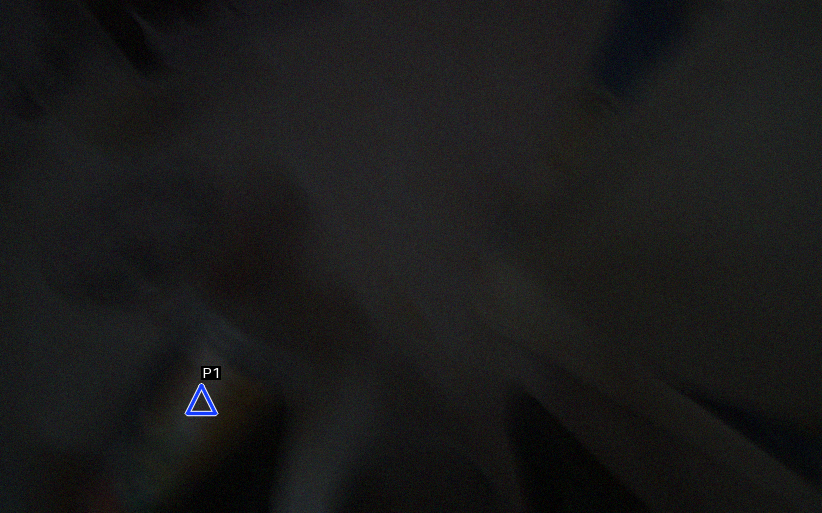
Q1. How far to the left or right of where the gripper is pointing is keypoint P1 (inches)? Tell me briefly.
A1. Just about 2.7 in to the left.

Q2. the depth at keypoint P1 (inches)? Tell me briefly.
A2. 3.9 in from the camera.

